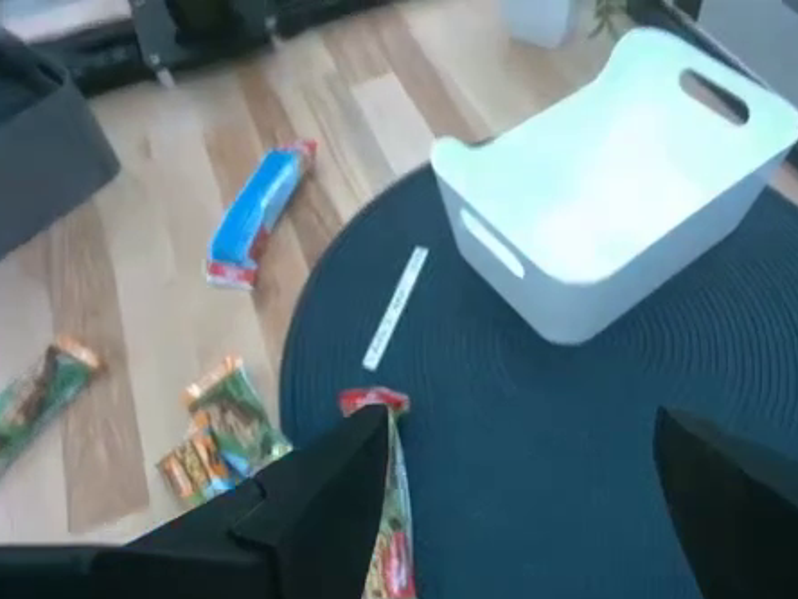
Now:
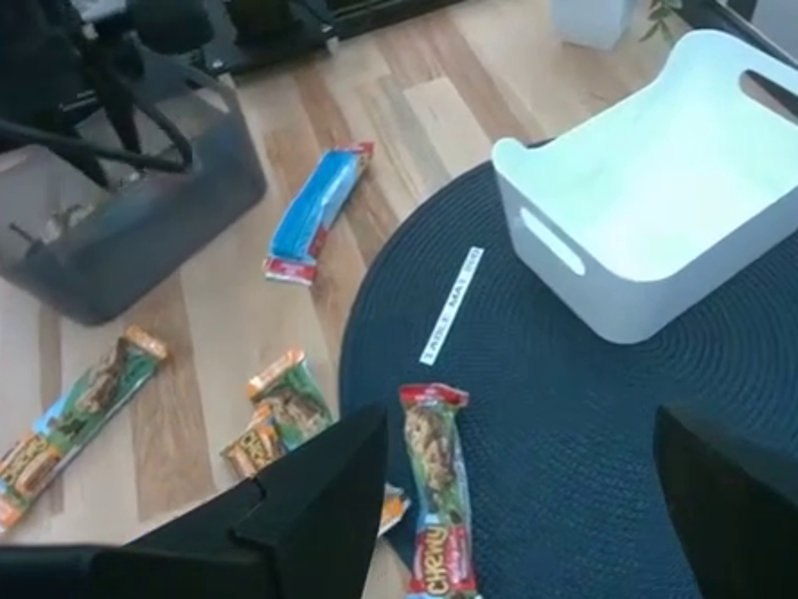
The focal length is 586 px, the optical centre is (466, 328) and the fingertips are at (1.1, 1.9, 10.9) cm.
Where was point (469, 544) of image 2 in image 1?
[410, 551]
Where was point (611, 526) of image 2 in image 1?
[559, 529]
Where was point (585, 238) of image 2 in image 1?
[522, 240]
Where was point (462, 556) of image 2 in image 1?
[402, 564]
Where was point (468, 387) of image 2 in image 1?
[410, 391]
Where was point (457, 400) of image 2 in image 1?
[398, 404]
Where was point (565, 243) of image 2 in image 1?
[504, 245]
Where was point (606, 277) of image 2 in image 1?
[544, 280]
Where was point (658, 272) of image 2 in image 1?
[596, 274]
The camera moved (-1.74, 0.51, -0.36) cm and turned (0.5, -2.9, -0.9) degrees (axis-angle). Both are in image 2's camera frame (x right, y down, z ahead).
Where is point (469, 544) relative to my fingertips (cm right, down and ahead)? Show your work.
Same point in image 1: (410, 551)
Lens distortion: small
Corrected for the turn = (410, 551) rotated by (-0.5, 2.9, 0.9) degrees = (436, 555)
Shift in x = 436 - 469 = -33 px
Pixels from centre = 436 - 466 = -30 px
Depth = (focal length · move right - pixels from centre · move ahead) / shift = (586 · (-1.74) - (-30) · (-0.36)) / (-33) = (-1019.64 - 10.8) / (-33) = -1030.44 / (-33) = 31.2 cm
Right of the camera = (x - centre x) · depth / focal length = (469 - 466) · 31.2 / 586 = 0.2 cm
Down from the camera = (y - centre y) · depth / focal length = (544 - 328) · 31.2 / 586 = 11.5 cm
Offset = (right, down, depth) - fingertips = (0.2, 11.5, 31.2) - (1.1, 1.9, 10.9) = (-0.9, 9.6, 20.3) cm
If I closed now, would that point be between the fingertips? no
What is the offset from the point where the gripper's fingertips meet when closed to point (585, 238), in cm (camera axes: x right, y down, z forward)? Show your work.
Same point in image 1: (522, 240)
Lens distortion: small
Corrected for the turn = (522, 240) rotated by (-0.5, 2.9, 0.9) degrees = (553, 246)
Shift in x = 553 - 585 = -32 px
Pixels from centre = 553 - 466 = 87 px
Depth = (focal length · move right - pixels from centre · move ahead) / shift = (586 · (-1.74) - 87 · (-0.36)) / (-32) = (-1019.64 - (-31.32)) / (-32) = -988.32 / (-32) = 30.9 cm
Right of the camera = (x - centre x) · depth / focal length = (585 - 466) · 30.9 / 586 = 6.3 cm
Down from the camera = (y - centre y) · depth / focal length = (238 - 328) · 30.9 / 586 = -4.7 cm
Offset = (right, down, depth) - fingertips = (6.3, -4.7, 30.9) - (1.1, 1.9, 10.9) = (5.2, -6.6, 20.0) cm
If I closed now, would that point be between the fingertips? no
